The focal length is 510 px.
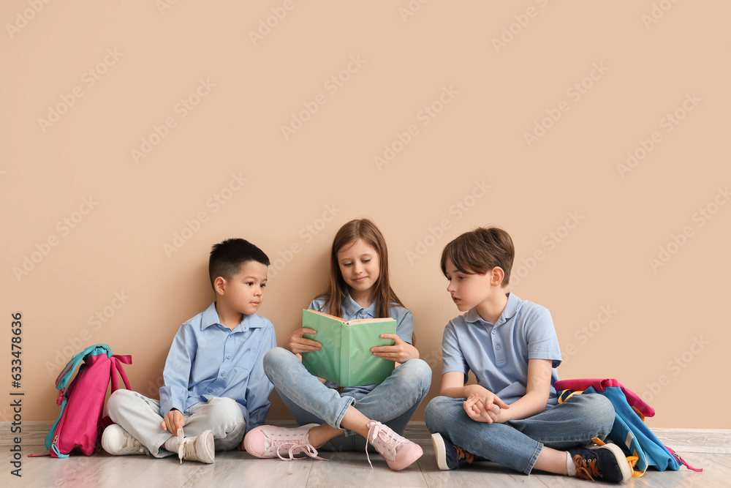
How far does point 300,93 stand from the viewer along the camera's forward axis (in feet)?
7.11

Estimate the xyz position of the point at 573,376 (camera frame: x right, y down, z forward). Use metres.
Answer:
(0.86, 0.55, 2.09)

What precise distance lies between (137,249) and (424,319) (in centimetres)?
124

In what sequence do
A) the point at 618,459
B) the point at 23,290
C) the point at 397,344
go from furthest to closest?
the point at 23,290, the point at 397,344, the point at 618,459

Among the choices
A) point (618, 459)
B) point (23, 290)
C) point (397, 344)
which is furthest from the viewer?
point (23, 290)

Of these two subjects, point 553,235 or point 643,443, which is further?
point 553,235

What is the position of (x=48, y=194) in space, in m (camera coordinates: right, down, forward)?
(-1.34, -0.21, 2.15)

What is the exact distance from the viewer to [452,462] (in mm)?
1562

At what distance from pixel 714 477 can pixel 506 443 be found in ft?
2.30

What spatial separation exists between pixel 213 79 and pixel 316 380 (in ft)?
4.45

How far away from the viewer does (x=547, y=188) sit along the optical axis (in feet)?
7.06

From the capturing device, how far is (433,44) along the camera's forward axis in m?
2.17

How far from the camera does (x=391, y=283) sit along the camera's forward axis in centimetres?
213

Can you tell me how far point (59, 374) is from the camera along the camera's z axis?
2.08 meters

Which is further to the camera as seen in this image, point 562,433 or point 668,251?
point 668,251

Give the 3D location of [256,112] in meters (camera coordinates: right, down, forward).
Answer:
(-0.47, -0.56, 2.17)

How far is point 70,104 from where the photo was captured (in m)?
2.17

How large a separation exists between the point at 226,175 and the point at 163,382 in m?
0.90

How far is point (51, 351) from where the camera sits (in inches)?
83.2

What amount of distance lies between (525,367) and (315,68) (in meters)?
1.47

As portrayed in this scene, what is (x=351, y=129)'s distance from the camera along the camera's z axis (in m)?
2.17

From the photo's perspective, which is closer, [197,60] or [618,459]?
[618,459]

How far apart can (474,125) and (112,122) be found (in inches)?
60.8
